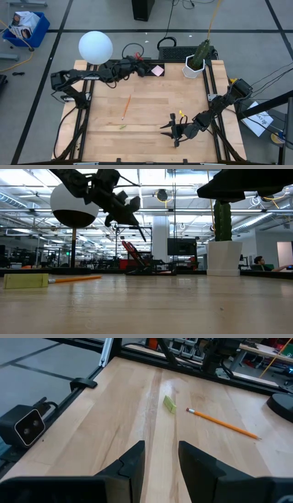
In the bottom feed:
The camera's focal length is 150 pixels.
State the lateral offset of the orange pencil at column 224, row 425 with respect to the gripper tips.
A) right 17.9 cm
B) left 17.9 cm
A) right 17.9 cm
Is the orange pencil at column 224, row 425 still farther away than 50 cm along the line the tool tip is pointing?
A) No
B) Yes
A) No
